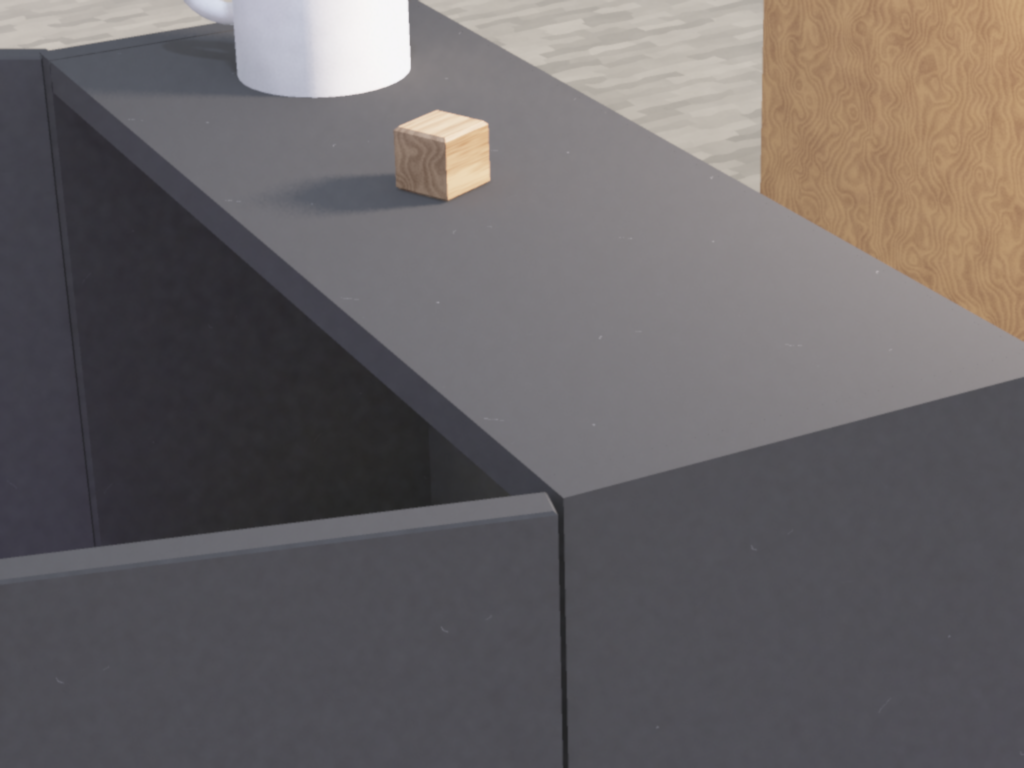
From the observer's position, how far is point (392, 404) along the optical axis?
4.155ft

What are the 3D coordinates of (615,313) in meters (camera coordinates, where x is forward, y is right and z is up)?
(0.841, 0.035, 0.024)

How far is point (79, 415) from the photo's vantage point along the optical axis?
1.195 meters

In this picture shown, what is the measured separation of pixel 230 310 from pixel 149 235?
6.0cm

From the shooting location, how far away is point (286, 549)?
0.699 m

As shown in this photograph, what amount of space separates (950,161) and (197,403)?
0.575 metres

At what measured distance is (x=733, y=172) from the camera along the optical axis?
3.672 metres

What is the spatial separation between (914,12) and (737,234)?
70.2 cm

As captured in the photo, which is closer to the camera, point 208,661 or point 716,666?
point 208,661

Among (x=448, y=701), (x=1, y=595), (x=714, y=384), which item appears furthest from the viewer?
(x=714, y=384)

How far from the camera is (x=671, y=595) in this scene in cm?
75.2

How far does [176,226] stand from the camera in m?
1.173

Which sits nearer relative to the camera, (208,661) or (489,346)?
(208,661)

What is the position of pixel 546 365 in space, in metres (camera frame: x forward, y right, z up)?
(0.804, 0.011, 0.006)

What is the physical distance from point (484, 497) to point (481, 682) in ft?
1.659

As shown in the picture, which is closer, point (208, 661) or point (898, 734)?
point (208, 661)

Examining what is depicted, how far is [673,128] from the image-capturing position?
3.856 metres

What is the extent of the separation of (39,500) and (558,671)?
1.778 ft

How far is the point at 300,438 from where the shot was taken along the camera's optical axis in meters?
1.249

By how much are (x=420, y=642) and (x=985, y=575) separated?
0.203m

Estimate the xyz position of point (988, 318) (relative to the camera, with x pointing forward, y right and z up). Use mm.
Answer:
(1571, 301, 41)

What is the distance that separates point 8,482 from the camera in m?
1.214

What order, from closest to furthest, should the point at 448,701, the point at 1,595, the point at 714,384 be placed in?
the point at 1,595 < the point at 448,701 < the point at 714,384
